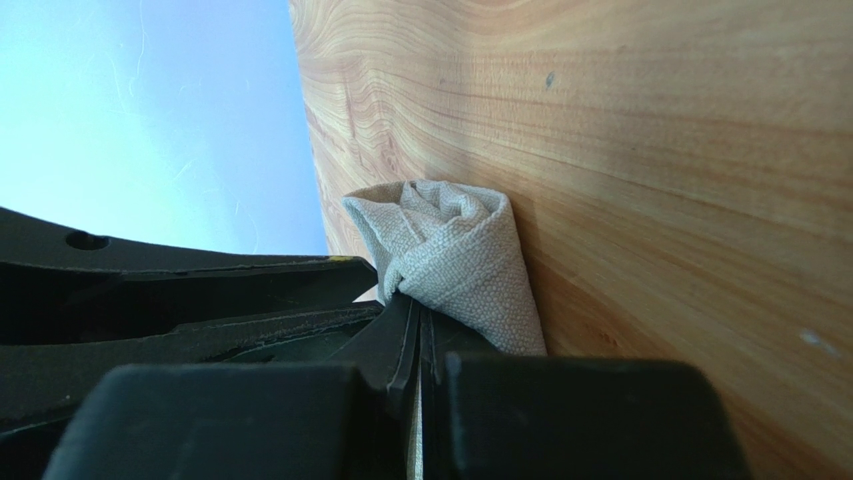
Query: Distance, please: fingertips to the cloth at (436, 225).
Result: 4.5 centimetres away.
